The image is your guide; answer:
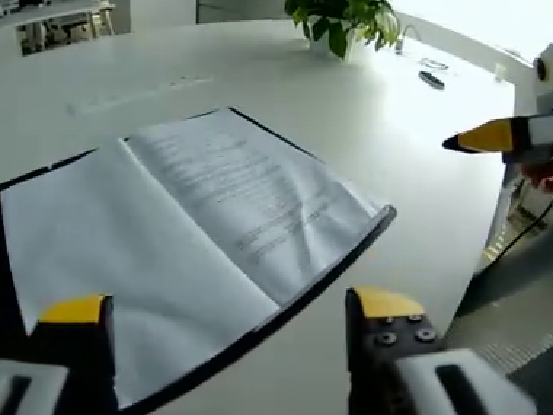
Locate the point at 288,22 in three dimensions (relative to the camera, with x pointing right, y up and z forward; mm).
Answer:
(88, 894, 1308)

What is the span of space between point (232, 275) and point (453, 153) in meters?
0.459

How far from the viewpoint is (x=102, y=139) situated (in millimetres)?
374

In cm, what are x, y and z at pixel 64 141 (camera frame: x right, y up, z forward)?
(-30.4, 8.5, 35.8)

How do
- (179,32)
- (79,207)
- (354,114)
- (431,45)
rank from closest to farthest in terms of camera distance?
1. (79,207)
2. (354,114)
3. (179,32)
4. (431,45)

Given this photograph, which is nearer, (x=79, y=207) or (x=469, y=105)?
(x=79, y=207)

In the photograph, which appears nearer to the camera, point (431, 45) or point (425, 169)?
point (425, 169)

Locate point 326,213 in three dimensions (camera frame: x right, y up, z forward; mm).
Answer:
(52, -7, 317)

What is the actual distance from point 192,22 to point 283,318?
3.172 meters

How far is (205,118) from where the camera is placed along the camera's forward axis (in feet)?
1.431

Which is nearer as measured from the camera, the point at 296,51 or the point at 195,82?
the point at 195,82

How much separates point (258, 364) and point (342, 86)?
24.03 inches

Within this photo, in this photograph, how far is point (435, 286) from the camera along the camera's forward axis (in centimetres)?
27.6

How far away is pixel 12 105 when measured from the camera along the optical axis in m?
0.413

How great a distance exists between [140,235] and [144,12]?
279.0 centimetres

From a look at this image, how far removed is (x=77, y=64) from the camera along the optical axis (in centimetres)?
60.1

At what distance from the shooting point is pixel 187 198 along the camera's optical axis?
0.991 ft

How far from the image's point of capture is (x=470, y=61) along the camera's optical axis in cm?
169.7

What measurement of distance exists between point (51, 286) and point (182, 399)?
0.476 feet

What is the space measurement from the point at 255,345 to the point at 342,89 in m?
0.579

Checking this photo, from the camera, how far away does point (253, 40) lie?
905 millimetres

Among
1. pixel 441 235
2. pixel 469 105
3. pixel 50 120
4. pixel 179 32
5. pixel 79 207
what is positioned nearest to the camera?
pixel 79 207

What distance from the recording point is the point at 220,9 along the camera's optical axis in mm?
3006
